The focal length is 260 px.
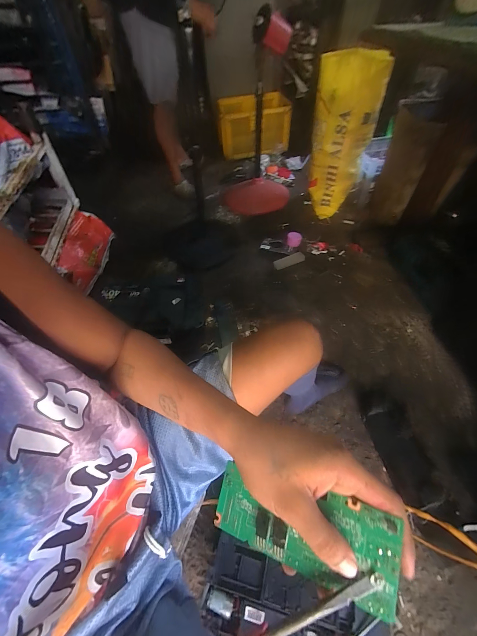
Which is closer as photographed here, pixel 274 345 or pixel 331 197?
pixel 274 345

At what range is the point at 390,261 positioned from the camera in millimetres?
1233

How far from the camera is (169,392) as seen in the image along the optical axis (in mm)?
279

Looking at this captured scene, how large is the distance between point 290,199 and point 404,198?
65.0cm

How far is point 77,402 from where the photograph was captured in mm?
235

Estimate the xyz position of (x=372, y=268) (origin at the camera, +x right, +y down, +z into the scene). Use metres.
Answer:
(0.629, -0.234, 1.230)

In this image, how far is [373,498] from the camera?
0.190m

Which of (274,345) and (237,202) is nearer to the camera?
(274,345)

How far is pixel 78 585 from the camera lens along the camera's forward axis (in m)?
0.267

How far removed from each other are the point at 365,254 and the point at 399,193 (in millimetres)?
298

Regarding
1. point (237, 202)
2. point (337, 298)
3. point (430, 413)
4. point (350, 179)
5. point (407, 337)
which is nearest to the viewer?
point (430, 413)

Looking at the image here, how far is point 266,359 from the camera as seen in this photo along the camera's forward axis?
0.443m

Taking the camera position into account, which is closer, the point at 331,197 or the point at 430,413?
the point at 430,413

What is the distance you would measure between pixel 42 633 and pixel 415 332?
3.892 ft

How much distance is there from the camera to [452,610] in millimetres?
587

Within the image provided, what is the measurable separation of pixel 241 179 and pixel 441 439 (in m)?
1.717

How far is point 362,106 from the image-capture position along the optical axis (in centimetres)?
113.4

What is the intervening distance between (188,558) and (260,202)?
1656 millimetres

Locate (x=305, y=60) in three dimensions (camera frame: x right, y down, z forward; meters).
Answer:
(0.474, -1.812, 1.841)

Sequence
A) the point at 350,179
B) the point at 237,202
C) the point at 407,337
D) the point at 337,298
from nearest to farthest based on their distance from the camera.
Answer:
the point at 407,337 → the point at 337,298 → the point at 350,179 → the point at 237,202

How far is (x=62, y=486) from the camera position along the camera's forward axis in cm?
23.7

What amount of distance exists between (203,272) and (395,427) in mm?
943

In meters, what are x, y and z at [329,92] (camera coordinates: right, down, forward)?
(0.410, -1.013, 1.176)
